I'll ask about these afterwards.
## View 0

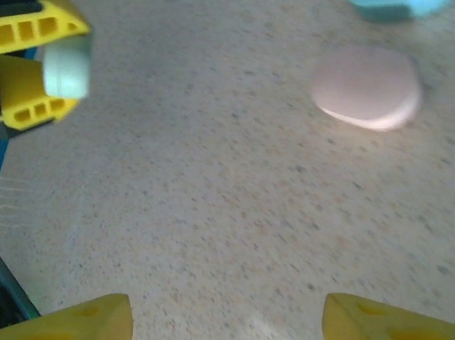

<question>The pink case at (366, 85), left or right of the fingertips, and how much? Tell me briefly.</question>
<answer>Roughly 7.4 cm to the right.</answer>
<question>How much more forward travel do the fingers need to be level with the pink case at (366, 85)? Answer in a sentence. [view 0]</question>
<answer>It's 11.7 cm.</answer>
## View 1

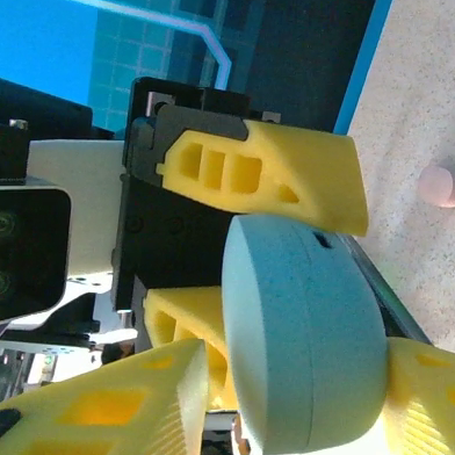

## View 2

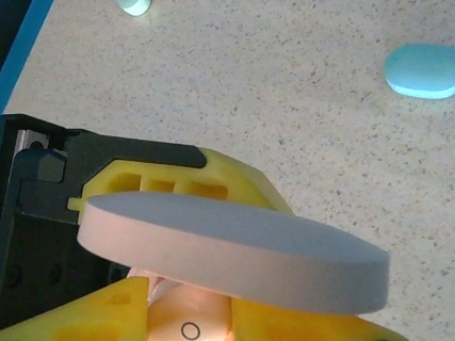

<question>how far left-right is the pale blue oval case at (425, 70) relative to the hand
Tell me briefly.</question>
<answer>Probably 18.8 cm to the right.</answer>
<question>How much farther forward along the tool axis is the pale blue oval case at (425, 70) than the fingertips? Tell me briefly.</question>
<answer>Around 25.1 cm forward.</answer>
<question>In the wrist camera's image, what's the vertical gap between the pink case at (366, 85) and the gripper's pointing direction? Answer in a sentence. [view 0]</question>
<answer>Offset is 3.8 cm up.</answer>
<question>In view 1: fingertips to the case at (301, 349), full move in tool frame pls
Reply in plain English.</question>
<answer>0.1 cm to the right, 1.3 cm up and 1.0 cm back to reach the case at (301, 349).</answer>
